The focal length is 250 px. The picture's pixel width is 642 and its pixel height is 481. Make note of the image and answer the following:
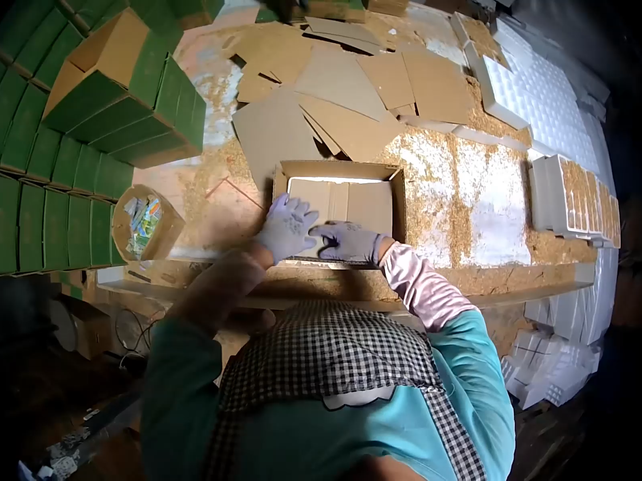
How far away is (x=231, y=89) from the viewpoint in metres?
0.65

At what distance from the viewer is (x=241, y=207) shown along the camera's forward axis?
2.076ft

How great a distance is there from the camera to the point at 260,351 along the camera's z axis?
264 millimetres

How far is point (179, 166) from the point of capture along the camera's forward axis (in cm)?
64.8

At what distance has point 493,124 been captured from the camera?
0.59 meters

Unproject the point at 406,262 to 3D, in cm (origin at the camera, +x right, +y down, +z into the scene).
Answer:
(13.8, 3.5, 37.9)

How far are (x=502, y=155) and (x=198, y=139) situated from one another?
1004 millimetres

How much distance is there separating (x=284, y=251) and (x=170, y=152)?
494 mm

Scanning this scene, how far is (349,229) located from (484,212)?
51.3 cm

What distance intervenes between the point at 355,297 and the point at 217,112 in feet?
2.40

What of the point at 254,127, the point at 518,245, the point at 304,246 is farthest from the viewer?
the point at 518,245

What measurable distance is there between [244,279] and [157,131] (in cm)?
43.1

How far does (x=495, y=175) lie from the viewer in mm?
657

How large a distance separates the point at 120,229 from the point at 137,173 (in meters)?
0.23

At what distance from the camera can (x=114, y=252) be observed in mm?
556

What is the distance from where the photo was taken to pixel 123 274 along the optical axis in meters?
0.77

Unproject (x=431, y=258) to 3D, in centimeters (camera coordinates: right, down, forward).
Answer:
(30.9, 5.1, 63.9)

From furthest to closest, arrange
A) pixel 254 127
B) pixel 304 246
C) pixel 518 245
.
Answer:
pixel 518 245
pixel 254 127
pixel 304 246

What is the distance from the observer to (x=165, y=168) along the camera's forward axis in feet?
2.10

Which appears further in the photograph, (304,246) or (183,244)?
(183,244)

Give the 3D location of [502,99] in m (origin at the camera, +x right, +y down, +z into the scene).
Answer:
(0.575, -0.435, 0.519)

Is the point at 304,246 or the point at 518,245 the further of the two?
the point at 518,245
